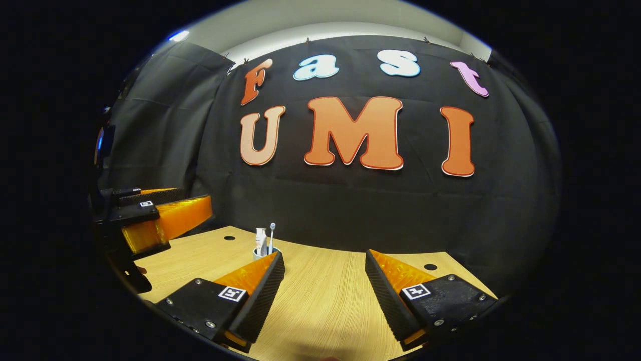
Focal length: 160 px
Tell me the distance from the viewpoint to the point at 438,253.
0.482 m
Find the distance between the point at 187,166 and the point at 345,263.
0.984 m
Could you check if the point at 318,87 is closer to the camera than 0.5 m? Return a boolean.
False
Estimate depth: the point at 187,166.
0.672 m
